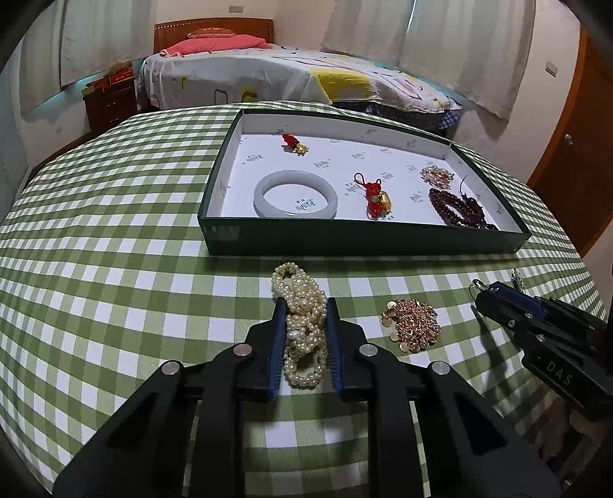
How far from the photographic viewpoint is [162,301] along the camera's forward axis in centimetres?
12.1

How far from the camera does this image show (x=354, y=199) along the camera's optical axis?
8.17 inches

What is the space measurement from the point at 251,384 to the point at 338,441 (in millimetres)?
68

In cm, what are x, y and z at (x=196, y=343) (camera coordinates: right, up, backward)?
(-5.9, -5.1, -11.0)

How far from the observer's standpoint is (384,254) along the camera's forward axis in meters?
0.167

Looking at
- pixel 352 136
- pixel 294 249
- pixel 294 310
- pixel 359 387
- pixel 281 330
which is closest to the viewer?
pixel 359 387

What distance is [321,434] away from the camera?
8.8 centimetres

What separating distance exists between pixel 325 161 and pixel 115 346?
252 mm

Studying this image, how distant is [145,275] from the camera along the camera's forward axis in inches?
5.08

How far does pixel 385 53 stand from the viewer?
1253 millimetres

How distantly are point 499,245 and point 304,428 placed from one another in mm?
235

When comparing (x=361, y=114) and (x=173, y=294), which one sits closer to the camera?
(x=173, y=294)

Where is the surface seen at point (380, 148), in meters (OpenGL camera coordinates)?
(0.102, 0.137, -0.297)

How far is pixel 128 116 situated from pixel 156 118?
1730mm

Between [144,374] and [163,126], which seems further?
[163,126]

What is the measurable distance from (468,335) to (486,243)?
0.310 feet

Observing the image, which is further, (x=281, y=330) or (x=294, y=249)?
(x=294, y=249)

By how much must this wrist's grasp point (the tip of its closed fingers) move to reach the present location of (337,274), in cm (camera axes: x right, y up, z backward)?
(2.0, 1.7, -2.3)

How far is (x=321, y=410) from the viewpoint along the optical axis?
0.317 ft

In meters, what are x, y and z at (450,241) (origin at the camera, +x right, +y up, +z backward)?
(0.114, 0.005, -0.162)

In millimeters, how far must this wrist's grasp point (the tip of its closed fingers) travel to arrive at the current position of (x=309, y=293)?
12

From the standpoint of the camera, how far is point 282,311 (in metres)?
0.104

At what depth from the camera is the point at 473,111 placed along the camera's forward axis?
1.121m

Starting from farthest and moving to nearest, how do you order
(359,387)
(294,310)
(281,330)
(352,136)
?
(352,136)
(294,310)
(281,330)
(359,387)

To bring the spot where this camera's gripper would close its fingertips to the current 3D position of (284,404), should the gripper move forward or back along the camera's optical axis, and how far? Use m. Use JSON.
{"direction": "back", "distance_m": 0.034}

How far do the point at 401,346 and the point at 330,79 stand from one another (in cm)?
55.3

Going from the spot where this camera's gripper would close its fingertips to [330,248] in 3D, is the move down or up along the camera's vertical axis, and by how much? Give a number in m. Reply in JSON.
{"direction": "up", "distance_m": 0.034}
